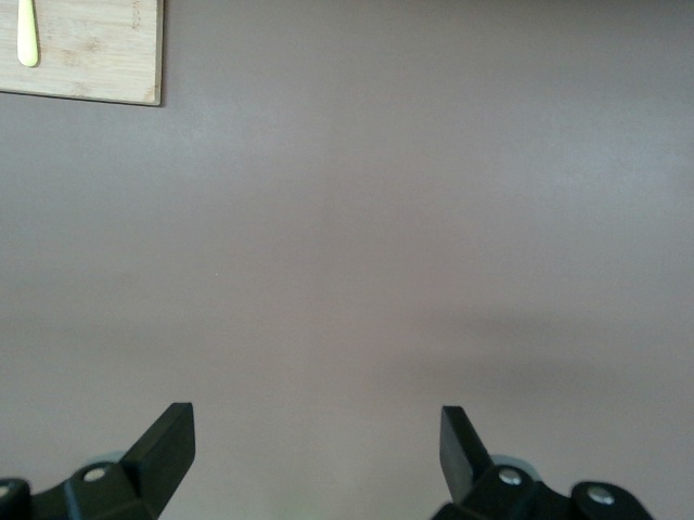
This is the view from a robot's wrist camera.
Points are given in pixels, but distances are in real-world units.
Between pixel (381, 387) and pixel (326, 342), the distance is 0.10 m.
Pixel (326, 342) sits 0.60 m from the camera.
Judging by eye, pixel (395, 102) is 0.55 m from the camera.
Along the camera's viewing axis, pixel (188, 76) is 0.54 m out.
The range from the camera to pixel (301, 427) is 0.62 m.
